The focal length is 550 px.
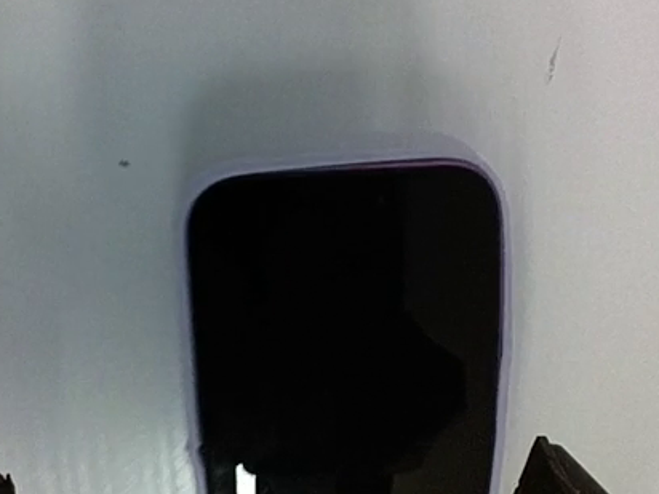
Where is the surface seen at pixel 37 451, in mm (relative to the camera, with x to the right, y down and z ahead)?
(-69, 51, 113)

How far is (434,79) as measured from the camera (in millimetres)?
124

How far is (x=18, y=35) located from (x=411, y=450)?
13.4 cm

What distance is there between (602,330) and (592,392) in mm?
18

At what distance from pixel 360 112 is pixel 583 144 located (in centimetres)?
6.2

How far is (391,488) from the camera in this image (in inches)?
5.02

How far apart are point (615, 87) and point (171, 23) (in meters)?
0.12

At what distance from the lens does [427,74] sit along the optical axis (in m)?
0.12

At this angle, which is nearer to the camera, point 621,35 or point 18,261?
point 18,261

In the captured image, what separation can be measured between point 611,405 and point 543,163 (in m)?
0.07

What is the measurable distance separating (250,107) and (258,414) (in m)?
0.07

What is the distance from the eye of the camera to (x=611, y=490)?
150 millimetres

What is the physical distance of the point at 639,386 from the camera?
14.7 cm

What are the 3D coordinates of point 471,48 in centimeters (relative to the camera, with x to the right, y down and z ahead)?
(3.5, -4.7, 12.5)

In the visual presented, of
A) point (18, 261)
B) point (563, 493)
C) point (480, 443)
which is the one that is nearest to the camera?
point (563, 493)

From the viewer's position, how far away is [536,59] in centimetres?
12.9

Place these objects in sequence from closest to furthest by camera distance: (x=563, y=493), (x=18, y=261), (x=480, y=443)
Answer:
(x=563, y=493) < (x=18, y=261) < (x=480, y=443)

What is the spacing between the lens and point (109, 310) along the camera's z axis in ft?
0.37

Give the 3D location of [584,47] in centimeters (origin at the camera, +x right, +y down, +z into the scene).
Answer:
(7.0, -5.2, 13.2)

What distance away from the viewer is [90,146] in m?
0.11

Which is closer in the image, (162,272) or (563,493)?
(563,493)

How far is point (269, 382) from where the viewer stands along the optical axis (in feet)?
0.39

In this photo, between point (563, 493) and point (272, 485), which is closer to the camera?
point (563, 493)
